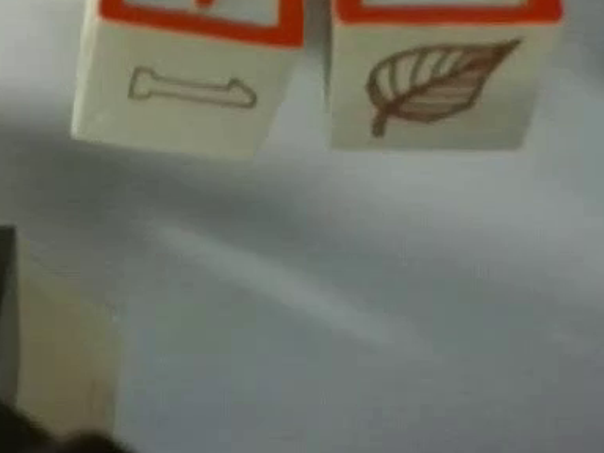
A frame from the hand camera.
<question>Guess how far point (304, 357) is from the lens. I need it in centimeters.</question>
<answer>About 32.3cm</answer>
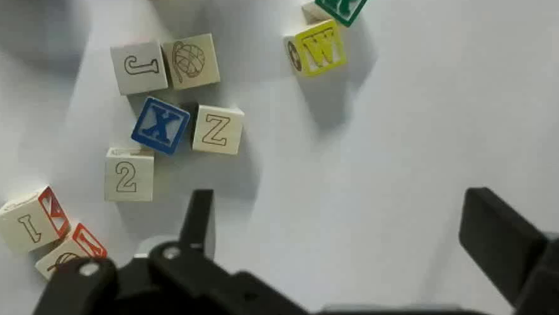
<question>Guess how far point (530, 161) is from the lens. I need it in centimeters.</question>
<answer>About 39.3cm</answer>
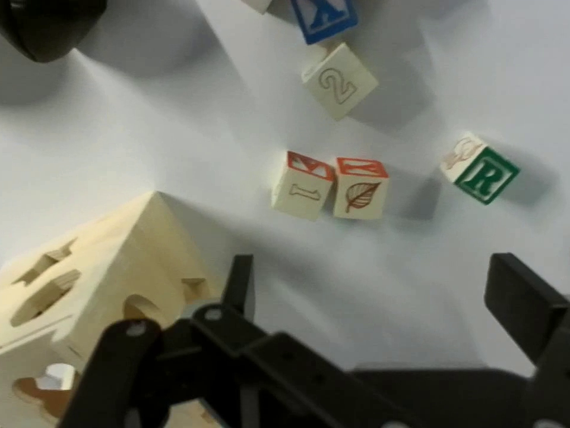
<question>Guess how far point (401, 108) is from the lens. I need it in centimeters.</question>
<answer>About 27.4cm</answer>
